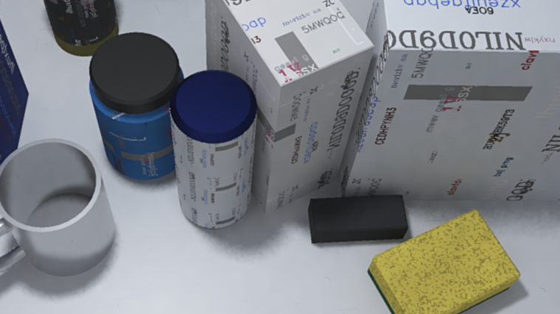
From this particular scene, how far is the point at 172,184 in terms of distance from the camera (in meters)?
0.583

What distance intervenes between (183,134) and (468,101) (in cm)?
17.4

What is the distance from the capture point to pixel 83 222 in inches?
19.16

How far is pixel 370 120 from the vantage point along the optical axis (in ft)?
1.594

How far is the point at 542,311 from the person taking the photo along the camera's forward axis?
55.4cm

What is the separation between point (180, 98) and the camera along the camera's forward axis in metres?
0.462

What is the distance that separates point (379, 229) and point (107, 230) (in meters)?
0.193

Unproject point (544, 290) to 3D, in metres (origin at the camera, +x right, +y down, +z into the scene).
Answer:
(0.194, 0.098, 0.562)

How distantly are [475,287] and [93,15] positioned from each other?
0.350 metres

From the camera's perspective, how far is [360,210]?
55.9 centimetres

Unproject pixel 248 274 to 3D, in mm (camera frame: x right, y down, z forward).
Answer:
(-23, 85, 552)

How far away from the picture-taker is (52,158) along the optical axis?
523mm

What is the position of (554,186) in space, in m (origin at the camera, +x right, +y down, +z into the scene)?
(0.206, 0.022, 0.576)

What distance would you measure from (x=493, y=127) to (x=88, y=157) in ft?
0.868

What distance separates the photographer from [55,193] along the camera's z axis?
1.853 feet

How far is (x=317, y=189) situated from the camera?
588 mm
